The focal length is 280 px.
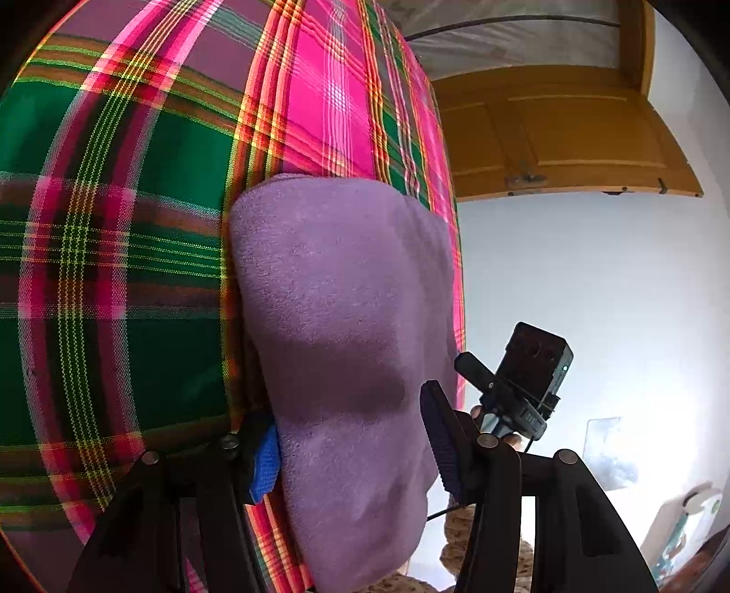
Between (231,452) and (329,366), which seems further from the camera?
(329,366)

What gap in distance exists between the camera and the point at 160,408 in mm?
74

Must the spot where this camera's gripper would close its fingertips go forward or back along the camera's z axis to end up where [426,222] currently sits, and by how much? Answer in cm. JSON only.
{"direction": "forward", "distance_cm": 8.9}

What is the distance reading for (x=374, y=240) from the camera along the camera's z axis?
0.15 meters

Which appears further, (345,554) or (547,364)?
(547,364)

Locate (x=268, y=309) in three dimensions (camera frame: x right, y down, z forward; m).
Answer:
(-0.036, -0.002, 0.103)

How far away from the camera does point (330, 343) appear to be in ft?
0.40

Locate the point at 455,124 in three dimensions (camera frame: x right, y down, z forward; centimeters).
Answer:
(48.9, -101.3, 120.1)

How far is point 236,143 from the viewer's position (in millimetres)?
101

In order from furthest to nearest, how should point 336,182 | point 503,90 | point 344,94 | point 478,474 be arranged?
point 503,90
point 344,94
point 336,182
point 478,474

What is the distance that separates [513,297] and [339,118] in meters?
1.25

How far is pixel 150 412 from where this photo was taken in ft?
0.23

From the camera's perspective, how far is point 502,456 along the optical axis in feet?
0.22

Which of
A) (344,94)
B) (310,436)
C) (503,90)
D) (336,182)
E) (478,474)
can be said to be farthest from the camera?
(503,90)

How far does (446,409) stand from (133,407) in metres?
0.11

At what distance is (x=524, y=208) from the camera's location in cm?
116.8

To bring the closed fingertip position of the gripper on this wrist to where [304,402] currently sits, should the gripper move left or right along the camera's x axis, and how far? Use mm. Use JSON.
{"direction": "left", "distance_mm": 24}

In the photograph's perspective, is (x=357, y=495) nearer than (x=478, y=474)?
No

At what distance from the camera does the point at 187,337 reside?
0.09 meters

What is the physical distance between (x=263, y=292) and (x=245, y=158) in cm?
6.5

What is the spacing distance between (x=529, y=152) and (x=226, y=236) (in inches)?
54.46

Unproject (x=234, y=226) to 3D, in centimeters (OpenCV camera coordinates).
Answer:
(-5.0, -3.4, 9.8)

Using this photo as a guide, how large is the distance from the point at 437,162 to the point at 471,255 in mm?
985

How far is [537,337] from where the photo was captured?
276mm

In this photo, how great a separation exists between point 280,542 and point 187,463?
0.289 feet

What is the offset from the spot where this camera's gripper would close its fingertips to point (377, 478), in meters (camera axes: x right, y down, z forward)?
(0.007, 0.052, 0.001)

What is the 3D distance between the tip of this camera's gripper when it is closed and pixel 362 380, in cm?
0.4
